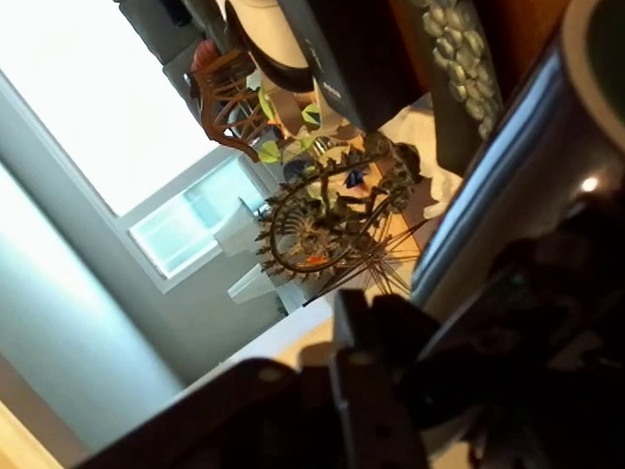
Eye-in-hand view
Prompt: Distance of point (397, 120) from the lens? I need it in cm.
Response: 63.6 centimetres

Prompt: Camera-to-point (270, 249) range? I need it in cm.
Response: 66.1 centimetres

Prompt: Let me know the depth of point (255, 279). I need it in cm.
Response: 473.2 centimetres

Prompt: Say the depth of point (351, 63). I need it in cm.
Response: 58.2 centimetres

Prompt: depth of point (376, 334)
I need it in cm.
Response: 14.2 centimetres

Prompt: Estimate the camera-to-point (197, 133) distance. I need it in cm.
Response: 488.7 centimetres

